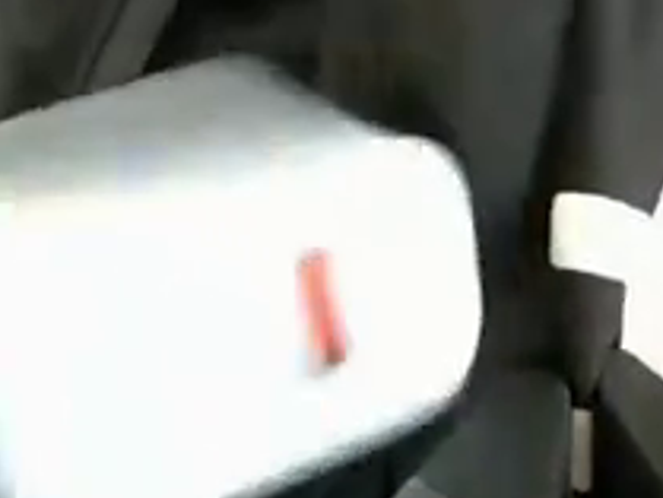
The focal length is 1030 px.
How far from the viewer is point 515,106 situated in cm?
10.9

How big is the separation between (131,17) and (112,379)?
0.219ft

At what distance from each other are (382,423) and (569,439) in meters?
0.023

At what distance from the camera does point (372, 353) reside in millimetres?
99

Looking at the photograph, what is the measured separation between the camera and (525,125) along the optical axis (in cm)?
11.0

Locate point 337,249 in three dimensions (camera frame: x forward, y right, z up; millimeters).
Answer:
(96, 1, 0)

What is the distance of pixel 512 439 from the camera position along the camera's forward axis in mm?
81

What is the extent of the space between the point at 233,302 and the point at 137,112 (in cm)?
2.1

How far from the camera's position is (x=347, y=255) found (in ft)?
0.317

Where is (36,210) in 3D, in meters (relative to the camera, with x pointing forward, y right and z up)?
(0.090, -0.024, 0.003)

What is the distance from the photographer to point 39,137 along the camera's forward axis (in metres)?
0.098

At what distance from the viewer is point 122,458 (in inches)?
3.73

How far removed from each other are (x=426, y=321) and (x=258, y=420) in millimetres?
18

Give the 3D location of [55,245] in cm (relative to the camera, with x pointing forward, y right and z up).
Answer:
(8.9, -2.2, 0.0)

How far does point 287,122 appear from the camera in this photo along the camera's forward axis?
9.9cm

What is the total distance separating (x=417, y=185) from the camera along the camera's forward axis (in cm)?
9.8
